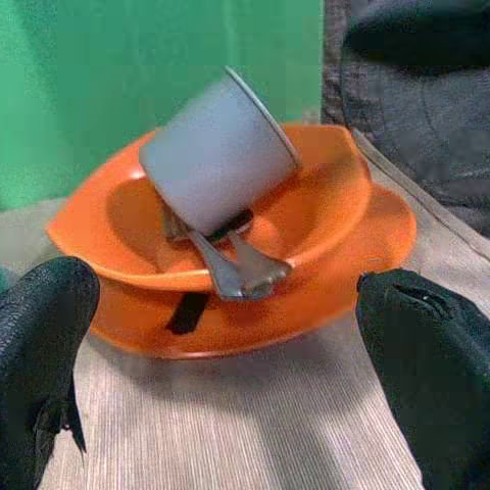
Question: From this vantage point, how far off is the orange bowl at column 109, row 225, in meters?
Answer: 0.267 meters.

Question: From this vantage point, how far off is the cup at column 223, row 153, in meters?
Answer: 0.240 meters.

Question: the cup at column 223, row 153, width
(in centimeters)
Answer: 7.7 centimeters or so.

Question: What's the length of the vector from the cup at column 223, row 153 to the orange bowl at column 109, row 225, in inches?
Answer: About 3.4 inches.

